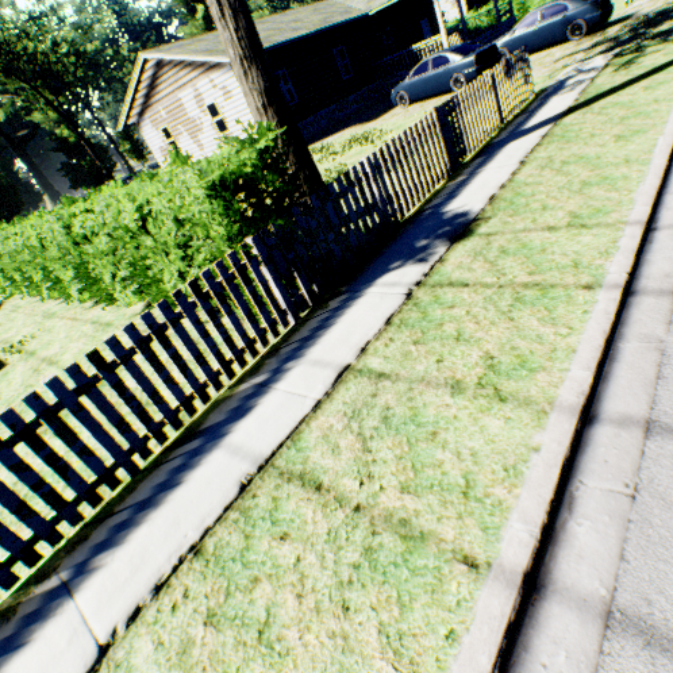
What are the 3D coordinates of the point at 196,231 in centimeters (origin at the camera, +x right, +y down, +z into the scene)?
(-182, -138, 560)

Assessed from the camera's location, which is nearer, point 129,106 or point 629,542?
point 629,542

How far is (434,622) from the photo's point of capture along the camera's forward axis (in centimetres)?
229

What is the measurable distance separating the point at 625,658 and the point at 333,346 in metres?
3.35

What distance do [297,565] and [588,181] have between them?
5.71 metres

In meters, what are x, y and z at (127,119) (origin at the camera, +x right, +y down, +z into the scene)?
(-12.47, -13.02, 25.32)

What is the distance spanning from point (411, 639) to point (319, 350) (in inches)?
116

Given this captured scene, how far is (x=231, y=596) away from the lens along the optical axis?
2.87 meters

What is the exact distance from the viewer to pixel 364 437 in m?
3.49

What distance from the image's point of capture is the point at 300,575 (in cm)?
279

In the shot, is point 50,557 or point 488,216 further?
point 488,216

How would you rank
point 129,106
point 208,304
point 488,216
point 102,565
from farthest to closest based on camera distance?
point 129,106 > point 488,216 > point 208,304 > point 102,565

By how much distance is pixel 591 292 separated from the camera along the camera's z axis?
3775 millimetres

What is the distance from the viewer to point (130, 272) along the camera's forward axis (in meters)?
7.18

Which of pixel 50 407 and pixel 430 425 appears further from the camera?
pixel 50 407

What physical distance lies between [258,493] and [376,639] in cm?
143

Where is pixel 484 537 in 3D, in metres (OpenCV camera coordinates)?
(0.84, 1.12, 2.51)

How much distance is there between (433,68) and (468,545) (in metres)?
18.8

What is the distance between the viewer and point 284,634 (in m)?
2.55

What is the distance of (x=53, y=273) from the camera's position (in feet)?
36.4

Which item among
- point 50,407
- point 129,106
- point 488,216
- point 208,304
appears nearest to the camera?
point 50,407

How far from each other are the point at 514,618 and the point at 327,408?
212cm

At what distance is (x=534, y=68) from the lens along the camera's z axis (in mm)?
14655
